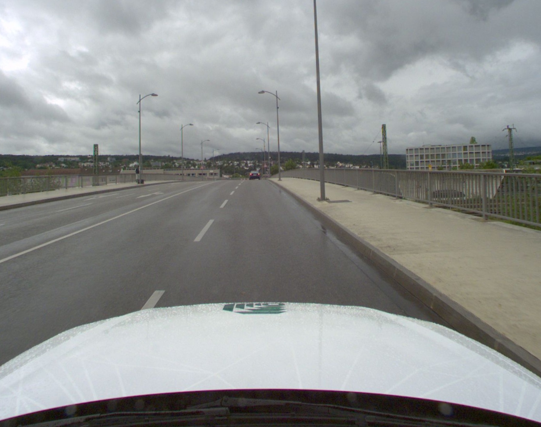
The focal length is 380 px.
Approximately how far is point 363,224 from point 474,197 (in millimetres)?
3351

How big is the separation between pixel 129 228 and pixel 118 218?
6.24 ft

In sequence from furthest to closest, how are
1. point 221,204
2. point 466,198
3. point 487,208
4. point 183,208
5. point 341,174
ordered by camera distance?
point 341,174, point 221,204, point 183,208, point 466,198, point 487,208

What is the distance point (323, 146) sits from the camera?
13804 millimetres

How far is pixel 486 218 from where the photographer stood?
7.07m

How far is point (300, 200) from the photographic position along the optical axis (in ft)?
46.8

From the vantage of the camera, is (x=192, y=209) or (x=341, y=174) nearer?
(x=192, y=209)

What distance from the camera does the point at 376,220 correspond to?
7.35m

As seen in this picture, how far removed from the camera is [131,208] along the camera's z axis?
1214cm

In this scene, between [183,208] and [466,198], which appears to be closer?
[466,198]

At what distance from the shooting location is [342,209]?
9369 millimetres

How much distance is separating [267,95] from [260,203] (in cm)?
2445

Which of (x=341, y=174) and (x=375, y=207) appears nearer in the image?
(x=375, y=207)

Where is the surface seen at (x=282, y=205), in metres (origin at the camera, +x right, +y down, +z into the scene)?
(0.37, -0.27, 12.31)

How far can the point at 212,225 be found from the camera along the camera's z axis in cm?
812

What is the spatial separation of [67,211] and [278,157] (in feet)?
84.3

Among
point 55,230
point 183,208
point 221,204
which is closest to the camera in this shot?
point 55,230

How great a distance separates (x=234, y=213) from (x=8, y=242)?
5303 millimetres

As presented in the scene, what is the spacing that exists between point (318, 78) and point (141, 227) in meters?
8.93

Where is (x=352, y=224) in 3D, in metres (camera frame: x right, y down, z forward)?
(1.53, 0.19, 7.33)

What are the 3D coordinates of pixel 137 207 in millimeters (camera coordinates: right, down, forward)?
(-4495, -198, 12548)

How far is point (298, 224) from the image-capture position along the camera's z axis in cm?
816

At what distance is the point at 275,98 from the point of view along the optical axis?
35.7 meters
